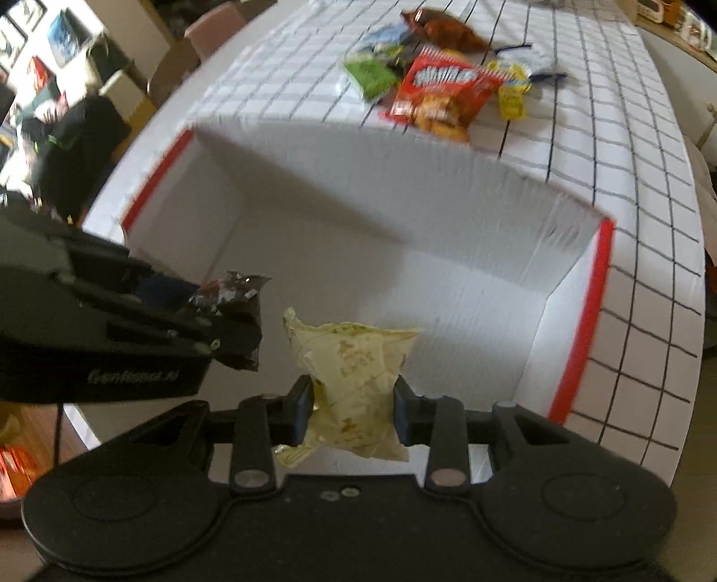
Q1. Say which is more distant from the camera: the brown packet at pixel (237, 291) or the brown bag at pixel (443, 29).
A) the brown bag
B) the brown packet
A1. A) the brown bag

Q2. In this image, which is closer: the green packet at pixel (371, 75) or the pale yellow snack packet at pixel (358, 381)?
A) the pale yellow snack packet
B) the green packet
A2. A) the pale yellow snack packet

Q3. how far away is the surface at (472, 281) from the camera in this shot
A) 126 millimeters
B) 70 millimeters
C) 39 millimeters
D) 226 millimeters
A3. D) 226 millimeters

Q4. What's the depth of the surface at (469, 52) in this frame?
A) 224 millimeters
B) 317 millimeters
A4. B) 317 millimeters

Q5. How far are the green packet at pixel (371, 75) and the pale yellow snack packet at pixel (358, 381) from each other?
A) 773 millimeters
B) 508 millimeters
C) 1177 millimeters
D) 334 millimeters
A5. D) 334 millimeters

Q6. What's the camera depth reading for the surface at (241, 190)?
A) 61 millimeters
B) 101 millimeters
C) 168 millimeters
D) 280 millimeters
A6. D) 280 millimeters

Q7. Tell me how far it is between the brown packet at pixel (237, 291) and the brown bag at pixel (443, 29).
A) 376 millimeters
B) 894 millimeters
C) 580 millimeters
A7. A) 376 millimeters

